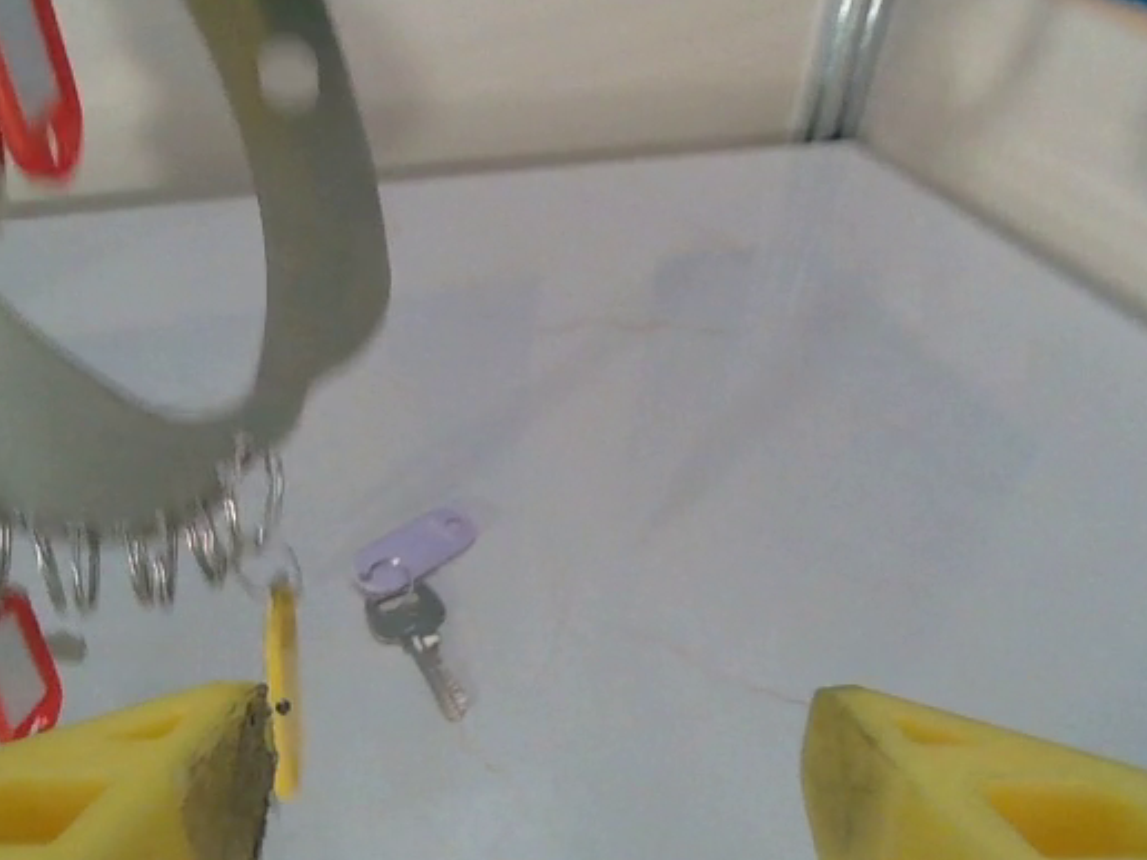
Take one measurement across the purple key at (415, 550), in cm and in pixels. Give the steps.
Actual span ≈ 4.6 cm
Edges: (359, 583), (469, 520)
Apparent span = √((469 - 359)² + (583 - 520)²) = 127 px
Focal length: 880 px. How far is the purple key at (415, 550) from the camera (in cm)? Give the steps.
Depth = focal length · actual span / apparent span = 880 · 4.6 / 127 = 31.9 cm
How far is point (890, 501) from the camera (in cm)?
33.7
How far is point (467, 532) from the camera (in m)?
0.313
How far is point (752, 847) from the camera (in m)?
0.229
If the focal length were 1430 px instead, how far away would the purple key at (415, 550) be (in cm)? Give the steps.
Depth = focal length · actual span / apparent span = 1430 · 4.6 / 127 = 51.8 cm
